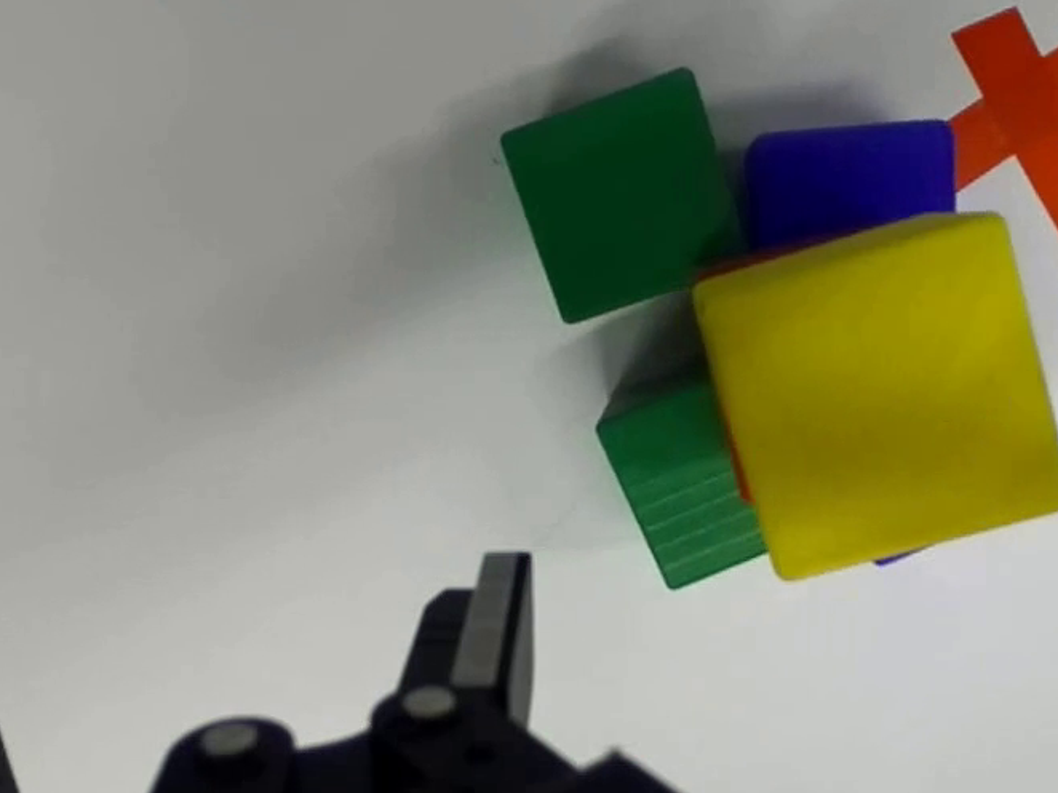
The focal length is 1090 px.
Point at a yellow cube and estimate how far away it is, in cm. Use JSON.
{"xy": [873, 358], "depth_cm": 17.4}
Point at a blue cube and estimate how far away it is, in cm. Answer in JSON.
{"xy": [838, 183], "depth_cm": 26.3}
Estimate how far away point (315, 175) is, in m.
0.32
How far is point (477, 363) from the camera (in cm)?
33.0
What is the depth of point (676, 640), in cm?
34.5
